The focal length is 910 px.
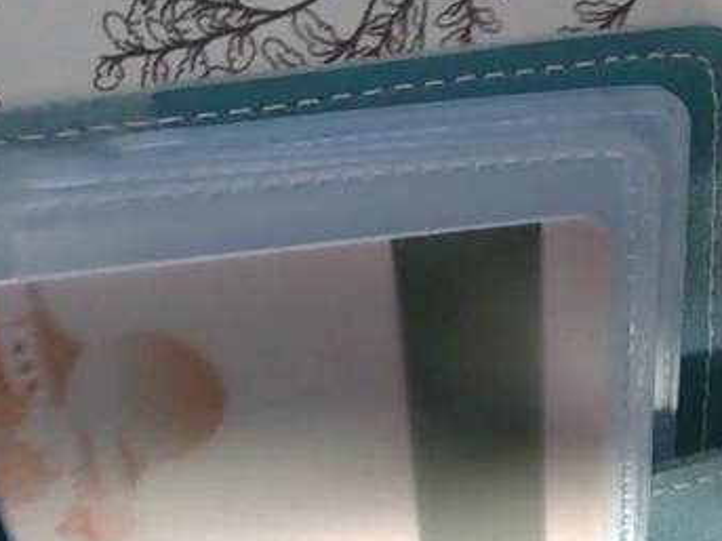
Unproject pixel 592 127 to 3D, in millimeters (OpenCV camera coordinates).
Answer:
(21, -13, 80)

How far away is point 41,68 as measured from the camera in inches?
3.34

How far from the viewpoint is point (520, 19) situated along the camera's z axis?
9.0 cm

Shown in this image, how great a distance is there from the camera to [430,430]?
83 mm

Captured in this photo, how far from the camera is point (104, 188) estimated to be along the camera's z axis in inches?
3.02

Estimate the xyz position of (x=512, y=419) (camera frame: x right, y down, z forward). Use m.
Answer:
(0.014, 0.014, 0.084)

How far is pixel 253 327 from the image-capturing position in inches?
3.06

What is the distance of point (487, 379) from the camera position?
8.1 cm

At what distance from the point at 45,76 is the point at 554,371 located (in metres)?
0.05

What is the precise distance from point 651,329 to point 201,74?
0.05m

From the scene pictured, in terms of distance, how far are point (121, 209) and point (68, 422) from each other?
0.02 m

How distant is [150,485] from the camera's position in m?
0.08

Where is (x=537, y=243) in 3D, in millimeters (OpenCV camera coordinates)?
(15, -2, 77)

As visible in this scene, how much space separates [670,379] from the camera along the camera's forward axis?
9.5 cm

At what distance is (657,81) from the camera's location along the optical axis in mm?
90

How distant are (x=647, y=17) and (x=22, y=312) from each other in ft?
0.21

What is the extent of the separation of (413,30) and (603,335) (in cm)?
3.4

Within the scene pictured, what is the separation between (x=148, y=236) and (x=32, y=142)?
17 millimetres
